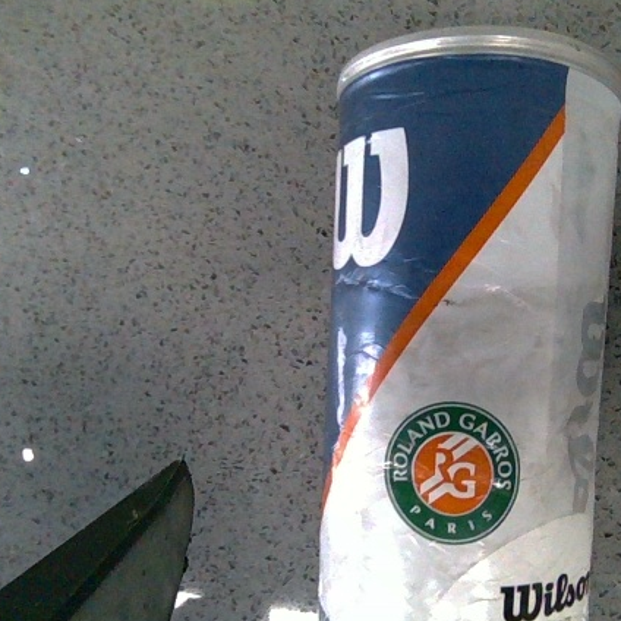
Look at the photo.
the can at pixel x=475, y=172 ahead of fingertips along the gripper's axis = 4.7cm.
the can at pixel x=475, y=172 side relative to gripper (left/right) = Right.
